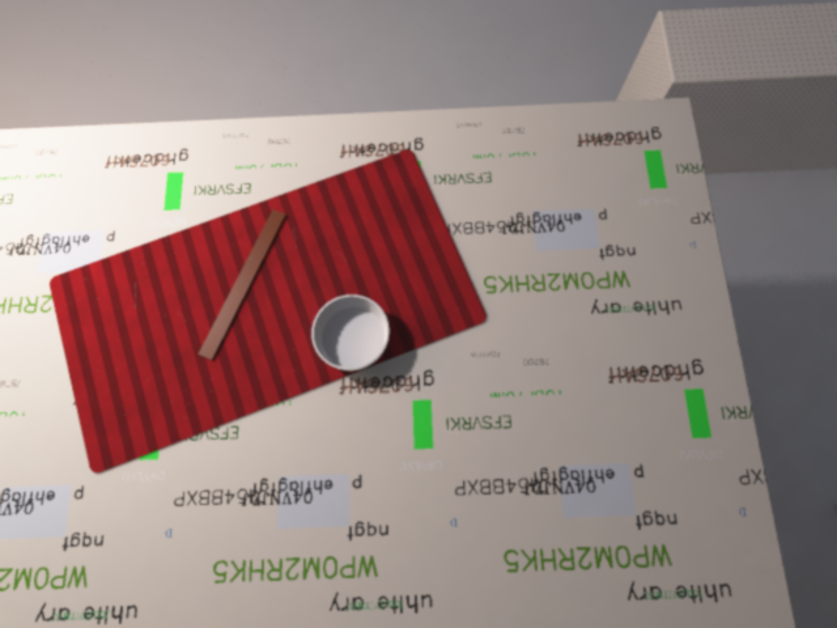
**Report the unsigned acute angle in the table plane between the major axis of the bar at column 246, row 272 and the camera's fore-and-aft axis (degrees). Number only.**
27

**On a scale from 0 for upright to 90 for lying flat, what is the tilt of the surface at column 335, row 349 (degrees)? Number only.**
89

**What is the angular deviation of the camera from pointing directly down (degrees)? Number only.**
17

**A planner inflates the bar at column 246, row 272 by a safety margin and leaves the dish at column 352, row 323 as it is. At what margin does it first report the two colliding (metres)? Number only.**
0.124

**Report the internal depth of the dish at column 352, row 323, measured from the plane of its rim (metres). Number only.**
0.032

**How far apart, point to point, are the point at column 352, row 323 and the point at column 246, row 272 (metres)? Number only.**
0.180

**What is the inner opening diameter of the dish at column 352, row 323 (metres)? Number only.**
0.102

